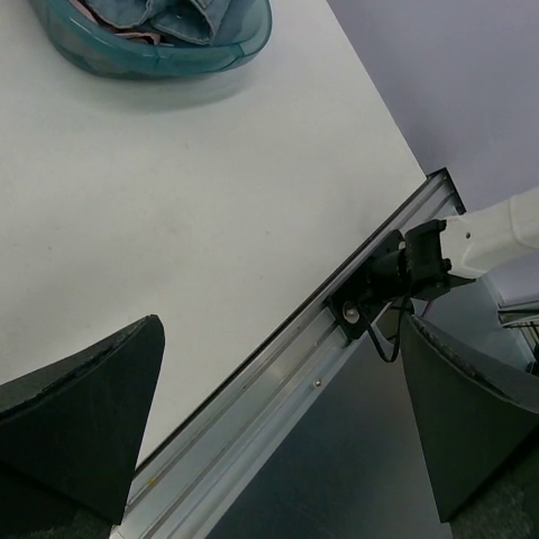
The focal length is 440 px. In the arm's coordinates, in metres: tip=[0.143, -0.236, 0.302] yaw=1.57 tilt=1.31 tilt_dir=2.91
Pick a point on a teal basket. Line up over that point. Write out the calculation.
Teal basket: pixel (101, 53)
Spot straight below the gripper: (72, 383)
Offset right in the image ≈ -0.040 m, after correcting for the viewing angle (in raw pixels, the point is right of the landing spot)
Offset up in the image ≈ 0.261 m
Image right, in the arm's axes = (cos(yaw), sin(yaw)) = (cos(1.57), sin(1.57)) = (0.001, 1.000)
Image up, in the arm's axes = (-sin(yaw), cos(yaw)) = (-1.000, 0.001)
Move = offset right * image right + offset up * image up = -0.040 * (0.001, 1.000) + 0.261 * (-1.000, 0.001) = (-0.261, -0.040) m
New position = tip + move = (0.143, -0.236) + (-0.261, -0.040) = (-0.118, -0.276) m
Length of the move = sqrt((-0.261)^2 + (-0.040)^2) = 0.264 m
Lined up before moving (within 0.02 m)? 0.264 >= 0.02, so no
